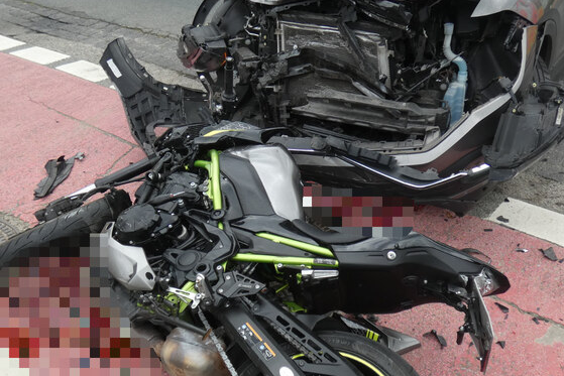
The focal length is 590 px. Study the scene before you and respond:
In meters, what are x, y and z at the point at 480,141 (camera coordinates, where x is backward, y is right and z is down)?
(-3.27, 1.12, -0.26)

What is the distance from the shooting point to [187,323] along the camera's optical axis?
2376 mm

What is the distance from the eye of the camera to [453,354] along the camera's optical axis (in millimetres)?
2866

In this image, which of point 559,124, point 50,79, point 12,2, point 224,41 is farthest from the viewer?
point 12,2

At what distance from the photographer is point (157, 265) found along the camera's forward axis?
2.31 m

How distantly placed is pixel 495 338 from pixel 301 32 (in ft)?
7.11

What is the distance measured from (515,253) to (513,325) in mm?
636

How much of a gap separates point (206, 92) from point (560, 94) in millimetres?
2527

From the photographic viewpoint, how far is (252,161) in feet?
8.82

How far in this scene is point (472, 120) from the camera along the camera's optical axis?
10.5 ft

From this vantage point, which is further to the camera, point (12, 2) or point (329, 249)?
point (12, 2)

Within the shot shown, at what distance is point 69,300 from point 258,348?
928mm

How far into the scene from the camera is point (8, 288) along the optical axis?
2.76m

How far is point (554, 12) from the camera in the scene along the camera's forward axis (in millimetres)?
3667

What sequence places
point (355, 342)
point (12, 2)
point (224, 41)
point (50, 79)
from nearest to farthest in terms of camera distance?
point (355, 342) < point (224, 41) < point (50, 79) < point (12, 2)

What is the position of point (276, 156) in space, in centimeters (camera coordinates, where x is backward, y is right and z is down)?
(-272, -2, -15)

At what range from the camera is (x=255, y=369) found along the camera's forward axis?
2.18 m

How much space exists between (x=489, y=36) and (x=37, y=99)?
4341mm

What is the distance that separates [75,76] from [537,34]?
470 cm

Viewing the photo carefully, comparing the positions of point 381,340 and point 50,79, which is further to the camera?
point 50,79

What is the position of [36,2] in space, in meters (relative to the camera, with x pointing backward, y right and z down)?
(-8.93, -3.67, -2.79)

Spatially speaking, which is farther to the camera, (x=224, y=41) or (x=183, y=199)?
(x=224, y=41)

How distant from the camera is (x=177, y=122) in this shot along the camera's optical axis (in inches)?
175
